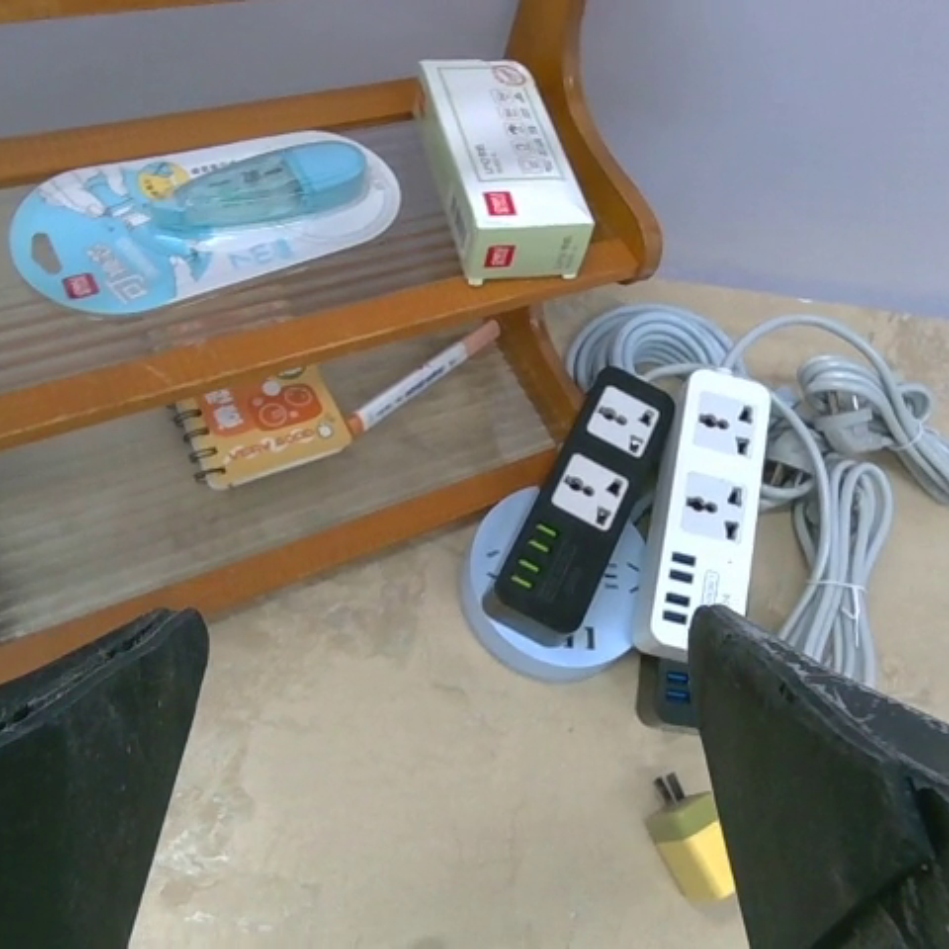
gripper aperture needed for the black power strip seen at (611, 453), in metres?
About 0.048 m.
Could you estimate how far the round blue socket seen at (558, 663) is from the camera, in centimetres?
The camera is 44.9 cm from the round blue socket seen at (558, 663).
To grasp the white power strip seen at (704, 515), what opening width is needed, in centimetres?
About 5.3 cm across.
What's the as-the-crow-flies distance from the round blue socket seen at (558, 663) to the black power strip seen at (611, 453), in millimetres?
Looks like 117 mm.
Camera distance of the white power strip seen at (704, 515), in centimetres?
Around 45.1 cm.
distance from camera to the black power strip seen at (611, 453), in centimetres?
I'd say 46.8 cm.
